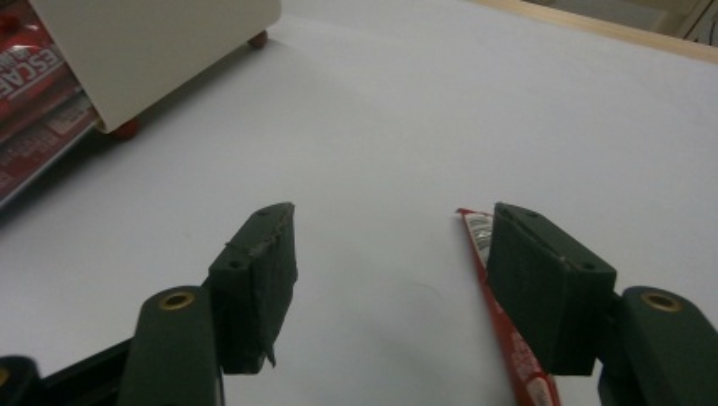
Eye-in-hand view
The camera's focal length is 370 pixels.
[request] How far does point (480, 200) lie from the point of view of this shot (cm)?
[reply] From the viewpoint of this photo, point (480, 200) is 19.2 cm away.
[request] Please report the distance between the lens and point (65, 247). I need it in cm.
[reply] From where the picture was taken, point (65, 247) is about 16.5 cm away.
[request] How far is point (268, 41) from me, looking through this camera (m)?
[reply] The estimated depth of point (268, 41) from the camera is 0.286 m.
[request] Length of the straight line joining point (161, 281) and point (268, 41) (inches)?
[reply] The real-world distance between point (161, 281) and point (268, 41) is approximately 8.1 in.
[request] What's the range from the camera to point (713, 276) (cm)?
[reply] The range from the camera to point (713, 276) is 16.9 cm.
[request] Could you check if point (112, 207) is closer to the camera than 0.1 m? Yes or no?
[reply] no
